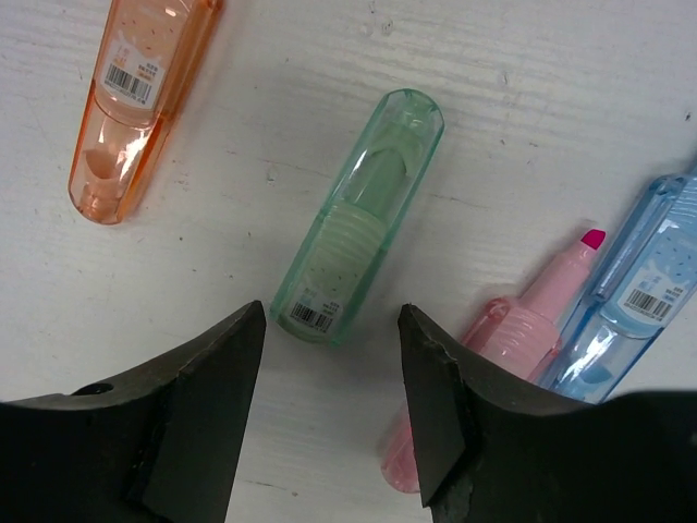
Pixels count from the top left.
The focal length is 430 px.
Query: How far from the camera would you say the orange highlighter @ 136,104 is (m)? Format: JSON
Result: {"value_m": 0.123}
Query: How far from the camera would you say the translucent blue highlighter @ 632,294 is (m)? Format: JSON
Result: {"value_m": 0.127}
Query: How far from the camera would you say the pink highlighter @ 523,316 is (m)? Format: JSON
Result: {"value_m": 0.135}
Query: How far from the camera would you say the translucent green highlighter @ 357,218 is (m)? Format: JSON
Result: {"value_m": 0.138}
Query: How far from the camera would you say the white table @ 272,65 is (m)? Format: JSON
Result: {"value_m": 0.129}
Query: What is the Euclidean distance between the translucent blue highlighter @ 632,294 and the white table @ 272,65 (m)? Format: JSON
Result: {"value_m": 0.129}
